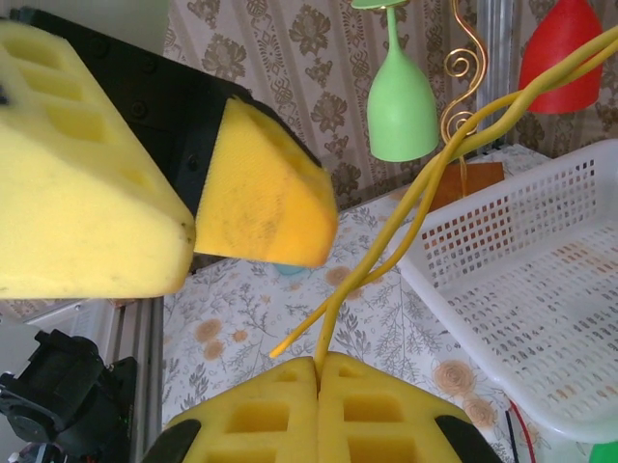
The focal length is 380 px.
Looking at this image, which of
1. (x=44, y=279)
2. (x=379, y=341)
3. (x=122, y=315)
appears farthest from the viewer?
(x=122, y=315)

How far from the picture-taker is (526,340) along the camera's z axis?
0.397 meters

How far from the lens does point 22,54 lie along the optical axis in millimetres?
75

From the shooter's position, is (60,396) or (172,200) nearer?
(172,200)

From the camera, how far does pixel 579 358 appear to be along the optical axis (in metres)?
0.368

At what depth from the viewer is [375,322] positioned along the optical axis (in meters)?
0.472

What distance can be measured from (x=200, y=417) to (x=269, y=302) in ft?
1.607

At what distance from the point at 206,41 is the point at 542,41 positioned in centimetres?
43.5

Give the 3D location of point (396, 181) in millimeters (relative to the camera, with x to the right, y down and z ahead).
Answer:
(175, -102, 782)

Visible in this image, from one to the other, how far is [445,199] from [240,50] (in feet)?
1.291

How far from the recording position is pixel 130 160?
67 millimetres

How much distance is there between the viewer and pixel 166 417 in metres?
0.442

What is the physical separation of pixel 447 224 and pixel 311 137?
1.051 ft

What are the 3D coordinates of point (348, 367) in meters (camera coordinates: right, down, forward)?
(0.008, 0.030, 0.083)

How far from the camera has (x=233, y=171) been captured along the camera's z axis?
12.2 cm

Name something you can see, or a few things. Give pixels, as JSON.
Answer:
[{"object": "yellow cable", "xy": [415, 200]}]

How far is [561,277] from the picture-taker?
44.7 cm

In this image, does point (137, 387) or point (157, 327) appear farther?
point (157, 327)
